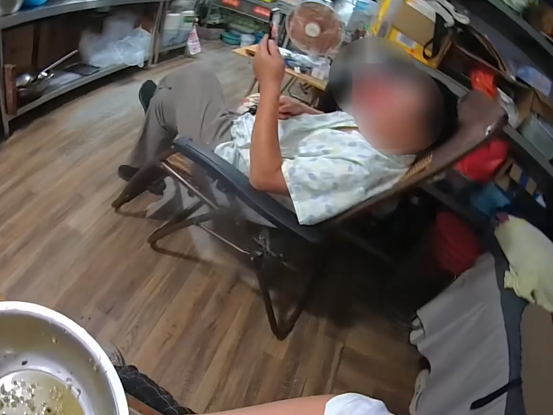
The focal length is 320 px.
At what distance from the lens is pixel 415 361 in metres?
1.356

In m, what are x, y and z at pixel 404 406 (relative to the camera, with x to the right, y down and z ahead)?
(0.606, 0.858, 1.162)

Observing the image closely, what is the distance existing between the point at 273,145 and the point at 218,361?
77.4cm

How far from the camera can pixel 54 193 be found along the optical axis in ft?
4.318

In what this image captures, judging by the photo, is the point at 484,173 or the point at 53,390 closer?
the point at 53,390

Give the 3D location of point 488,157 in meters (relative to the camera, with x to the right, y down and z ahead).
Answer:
(1.084, -0.271, 1.367)

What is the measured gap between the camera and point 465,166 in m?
1.502

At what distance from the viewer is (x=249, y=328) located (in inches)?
47.89

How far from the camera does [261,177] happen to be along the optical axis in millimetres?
870

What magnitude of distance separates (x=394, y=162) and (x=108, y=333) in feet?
3.628

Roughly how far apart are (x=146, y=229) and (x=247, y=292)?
1.748ft

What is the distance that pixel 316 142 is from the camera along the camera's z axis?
37.49 inches

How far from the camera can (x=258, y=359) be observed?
1.124 metres

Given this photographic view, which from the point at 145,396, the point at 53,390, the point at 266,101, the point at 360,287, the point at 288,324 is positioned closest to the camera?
the point at 53,390

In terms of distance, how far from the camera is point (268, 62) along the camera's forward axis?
0.784m

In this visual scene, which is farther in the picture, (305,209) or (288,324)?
(288,324)

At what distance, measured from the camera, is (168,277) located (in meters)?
1.270

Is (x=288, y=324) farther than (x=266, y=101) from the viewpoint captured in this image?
Yes

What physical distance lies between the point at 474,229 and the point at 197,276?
1364mm

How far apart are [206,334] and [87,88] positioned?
221.3cm

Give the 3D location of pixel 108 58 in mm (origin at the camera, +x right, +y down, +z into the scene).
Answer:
(-1318, -1264, 2186)

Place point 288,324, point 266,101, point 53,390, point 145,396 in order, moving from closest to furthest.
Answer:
point 53,390
point 145,396
point 266,101
point 288,324

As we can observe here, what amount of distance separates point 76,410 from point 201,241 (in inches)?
44.06
